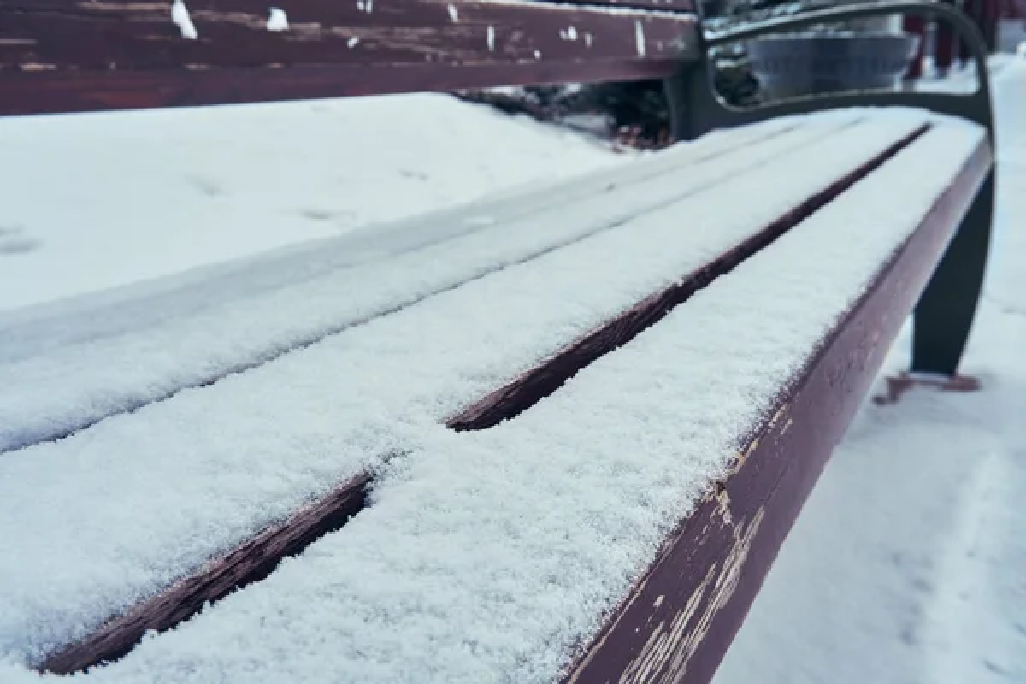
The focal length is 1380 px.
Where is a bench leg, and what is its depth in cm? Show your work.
Pixel: (953, 293)
Edges: (927, 371), (992, 171)
Apparent size = √((992 - 927)² + (371 - 171)²) = 210 px
True size ≈ 36.0 cm
Depth = focal length · true size / apparent size = 1380 · 36.0 / 210 = 236.6 cm
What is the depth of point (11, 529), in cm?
95.6
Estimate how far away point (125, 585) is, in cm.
91.3
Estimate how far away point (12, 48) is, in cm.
133.7
